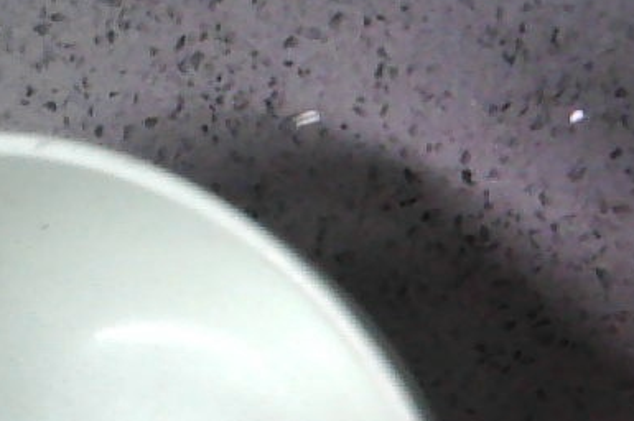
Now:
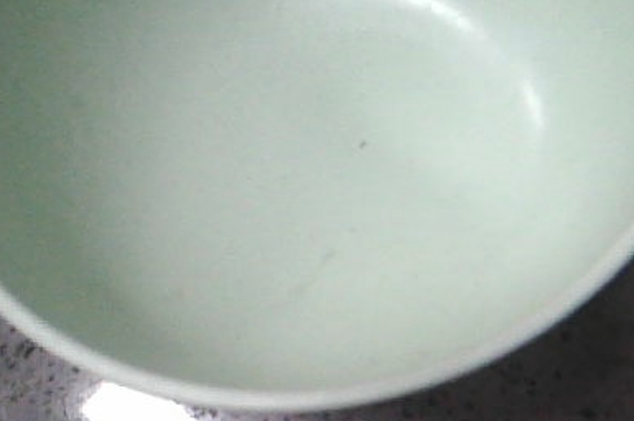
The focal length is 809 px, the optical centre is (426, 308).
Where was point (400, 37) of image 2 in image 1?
[192, 395]
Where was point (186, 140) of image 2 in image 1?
out of view
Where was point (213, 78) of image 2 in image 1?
out of view
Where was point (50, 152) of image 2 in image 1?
out of view
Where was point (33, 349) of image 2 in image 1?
out of view
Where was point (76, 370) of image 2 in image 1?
out of view
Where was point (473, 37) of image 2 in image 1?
[270, 383]
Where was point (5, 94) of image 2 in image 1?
out of view
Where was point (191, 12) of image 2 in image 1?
out of view
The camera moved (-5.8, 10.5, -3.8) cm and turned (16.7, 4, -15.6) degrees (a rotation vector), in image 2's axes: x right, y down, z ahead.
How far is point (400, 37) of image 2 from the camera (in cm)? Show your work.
Same point in image 1: (192, 395)
Lens distortion: small
Corrected for the turn = (192, 395) rotated by (-16.7, -4, 15.6) degrees = (62, 567)
Disparity in y = 567 - 37 = 530 px
Pixels from centre = 567 - 308 = 259 px
Depth = (focal length * move down - pixels from centre * move ahead) / disparity = (809 * 10.5 - 259 * (-3.8)) / 530 = (8494.5 - (-984.2)) / 530 = 9478.7 / 530 = 17.9 cm
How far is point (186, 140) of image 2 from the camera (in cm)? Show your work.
Same point in image 1: out of view, so can't triangulate
Estimated depth ≈ 17.0 cm
